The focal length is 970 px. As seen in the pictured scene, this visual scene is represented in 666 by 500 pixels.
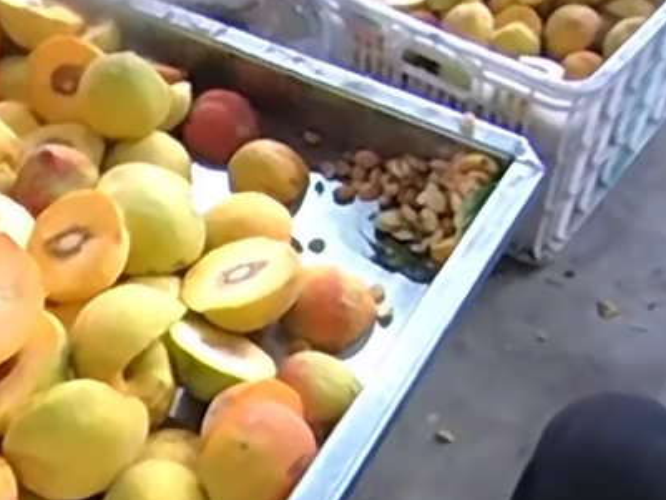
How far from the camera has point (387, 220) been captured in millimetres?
648

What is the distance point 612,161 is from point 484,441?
0.433m

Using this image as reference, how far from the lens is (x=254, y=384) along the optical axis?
1.658 ft

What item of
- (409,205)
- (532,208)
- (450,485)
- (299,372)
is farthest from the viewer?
(532,208)

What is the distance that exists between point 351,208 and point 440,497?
0.401 metres

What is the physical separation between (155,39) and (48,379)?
33.8cm

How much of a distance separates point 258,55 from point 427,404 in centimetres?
48.0

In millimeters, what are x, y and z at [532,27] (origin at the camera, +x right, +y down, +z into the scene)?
(226, -252, 1090)

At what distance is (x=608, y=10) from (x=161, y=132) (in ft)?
2.142

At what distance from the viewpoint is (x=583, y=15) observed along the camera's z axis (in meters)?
1.099

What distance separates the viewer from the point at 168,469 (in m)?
0.480

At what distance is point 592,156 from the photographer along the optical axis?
113.4cm

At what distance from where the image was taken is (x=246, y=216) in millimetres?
626

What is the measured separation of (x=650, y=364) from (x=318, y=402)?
657 millimetres

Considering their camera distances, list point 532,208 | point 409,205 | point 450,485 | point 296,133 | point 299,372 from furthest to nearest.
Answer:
1. point 532,208
2. point 450,485
3. point 296,133
4. point 409,205
5. point 299,372

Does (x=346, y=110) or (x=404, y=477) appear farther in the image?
(x=404, y=477)

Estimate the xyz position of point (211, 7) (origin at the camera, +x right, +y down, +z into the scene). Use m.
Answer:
(-0.182, -0.365, 1.454)

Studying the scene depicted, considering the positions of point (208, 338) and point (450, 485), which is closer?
point (208, 338)

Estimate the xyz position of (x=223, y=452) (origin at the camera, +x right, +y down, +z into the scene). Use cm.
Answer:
(-5.3, 9.8, 47.4)

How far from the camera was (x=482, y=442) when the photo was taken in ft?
3.291

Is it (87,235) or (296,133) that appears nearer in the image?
(87,235)

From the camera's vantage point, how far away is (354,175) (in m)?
0.690

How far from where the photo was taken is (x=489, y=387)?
3.443ft
